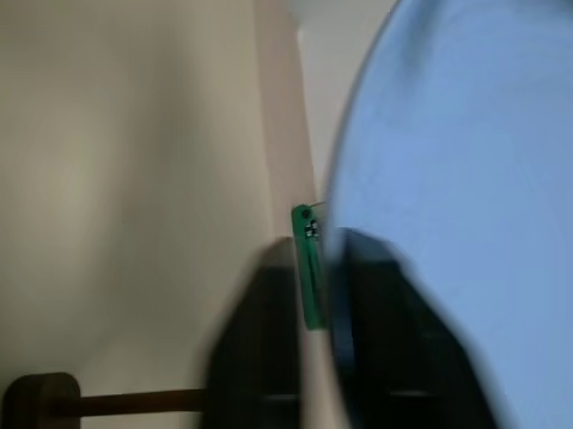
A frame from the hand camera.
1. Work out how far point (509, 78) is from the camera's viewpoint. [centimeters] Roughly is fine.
It's about 14cm away.
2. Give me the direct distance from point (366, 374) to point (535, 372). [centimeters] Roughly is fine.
It's about 8cm.
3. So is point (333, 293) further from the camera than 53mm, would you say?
Yep
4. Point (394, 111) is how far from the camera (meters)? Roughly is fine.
That's 0.11m.
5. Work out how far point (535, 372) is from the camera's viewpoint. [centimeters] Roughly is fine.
The depth is 13cm.
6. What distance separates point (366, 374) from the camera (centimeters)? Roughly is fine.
About 7cm from the camera.
